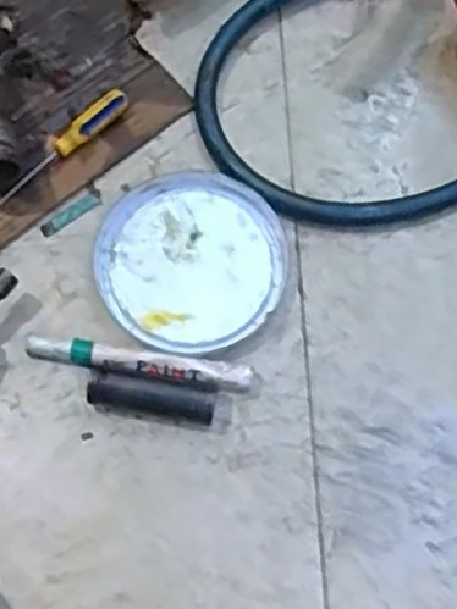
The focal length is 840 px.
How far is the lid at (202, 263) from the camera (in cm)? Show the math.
Opposite edges: (92, 263), (289, 263)
True size across the line of sight ≈ 12.8 cm
Size in the image = 289 - 92 = 197 px
Depth = focal length × true size / size in the image = 840 × 12.8 / 197 = 54.6 cm
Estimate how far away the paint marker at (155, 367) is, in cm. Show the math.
Opposite edges: (25, 345), (255, 381)
True size across the line of sight ≈ 14.4 cm
Size in the image = √((255 - 25)² + (381 - 345)²) = 233 px
Depth = focal length × true size / size in the image = 840 × 14.4 / 233 = 51.9 cm
